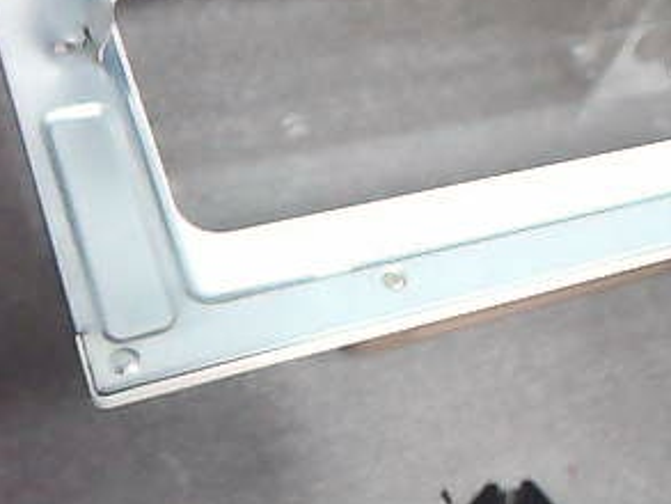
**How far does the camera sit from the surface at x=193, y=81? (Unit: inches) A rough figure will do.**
15

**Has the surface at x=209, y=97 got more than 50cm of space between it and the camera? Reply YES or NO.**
NO.

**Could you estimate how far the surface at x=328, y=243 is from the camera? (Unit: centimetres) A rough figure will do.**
31

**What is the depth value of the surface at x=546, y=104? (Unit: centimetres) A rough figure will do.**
40

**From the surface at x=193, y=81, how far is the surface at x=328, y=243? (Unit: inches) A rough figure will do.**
4

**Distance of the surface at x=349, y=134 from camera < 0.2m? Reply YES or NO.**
NO.

